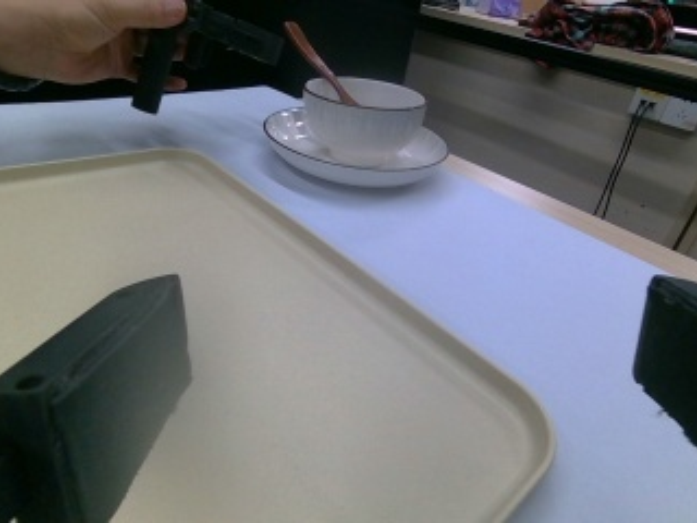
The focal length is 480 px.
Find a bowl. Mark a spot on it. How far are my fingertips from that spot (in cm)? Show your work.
Where the fingertips would meet: pixel (407, 288), depth ~ 11.2 cm
Bowl: pixel (364, 134), depth ~ 40.8 cm
Forward = object depth - fingertip depth = 40.8 - 11.2 = 29.6 cm
Right of the fingertips ~ -1.3 cm
Down from the fingertips ~ -11.6 cm
Straight-line distance = sqrt(forward**2 + right**2 + down**2) = sqrt(29.6**2 + (-1.3)**2 + (-11.6)**2) = 31.8 cm
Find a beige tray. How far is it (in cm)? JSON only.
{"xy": [349, 419], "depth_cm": 21.2}
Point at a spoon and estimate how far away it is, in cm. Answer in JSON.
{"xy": [295, 29], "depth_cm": 46.3}
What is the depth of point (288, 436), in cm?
20.0
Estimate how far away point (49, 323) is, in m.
0.236
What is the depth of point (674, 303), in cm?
8.1
